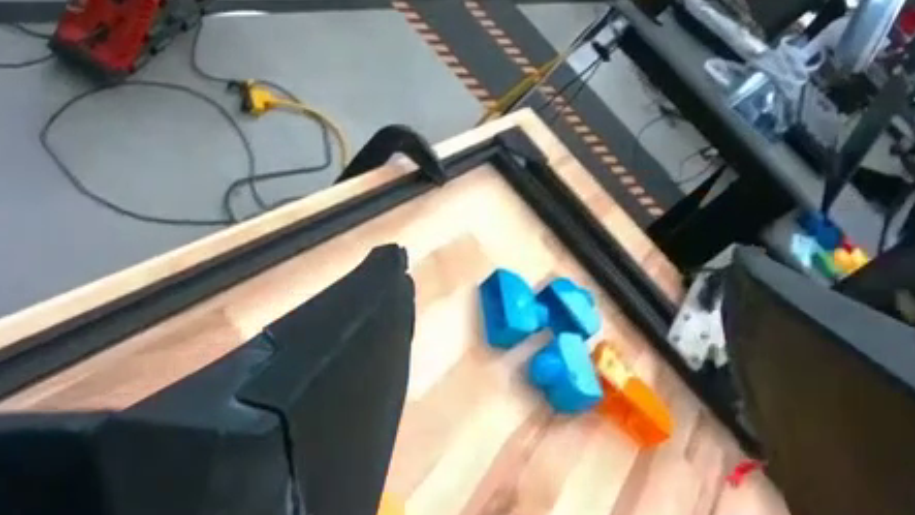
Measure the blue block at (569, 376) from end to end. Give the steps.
Actual span ≈ 6.5 cm
Edges: (546, 347), (594, 406)
Span in pixels = sqrt((594 - 546)^2 + (406 - 347)^2) = 76 px
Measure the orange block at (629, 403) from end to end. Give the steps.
Actual span ≈ 9.5 cm
Edges: (595, 366), (662, 439)
Span in pixels = sqrt((662 - 595)^2 + (439 - 366)^2) = 99 px
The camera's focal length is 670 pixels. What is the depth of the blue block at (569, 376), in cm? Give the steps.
Distance = focal length * actual span / span in pixels = 670 * 6.5 / 76 = 57.3 cm
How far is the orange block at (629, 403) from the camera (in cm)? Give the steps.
Distance = focal length * actual span / span in pixels = 670 * 9.5 / 99 = 64.3 cm
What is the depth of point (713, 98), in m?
1.070
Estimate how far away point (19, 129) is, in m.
1.360
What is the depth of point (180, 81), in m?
1.736
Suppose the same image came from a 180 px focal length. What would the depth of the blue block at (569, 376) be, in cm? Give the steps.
Distance = focal length * actual span / span in pixels = 180 * 6.5 / 76 = 15.4 cm
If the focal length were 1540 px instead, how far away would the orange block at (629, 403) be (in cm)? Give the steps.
Distance = focal length * actual span / span in pixels = 1540 * 9.5 / 99 = 147.8 cm
